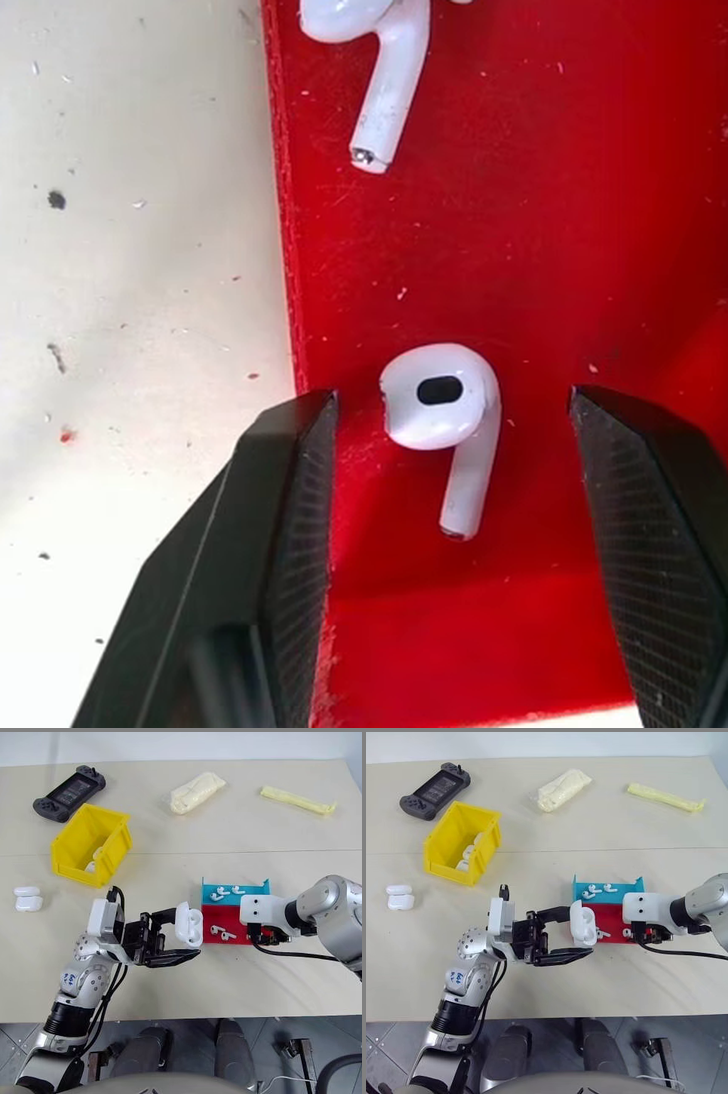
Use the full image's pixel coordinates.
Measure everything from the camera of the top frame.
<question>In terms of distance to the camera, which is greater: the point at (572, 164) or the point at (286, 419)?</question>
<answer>the point at (572, 164)</answer>
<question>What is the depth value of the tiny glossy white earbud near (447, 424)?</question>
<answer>10.0 cm</answer>
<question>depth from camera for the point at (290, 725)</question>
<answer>6.8 cm</answer>
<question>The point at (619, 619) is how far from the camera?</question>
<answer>8.0 cm</answer>
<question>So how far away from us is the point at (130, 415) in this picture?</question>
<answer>11.8 cm</answer>
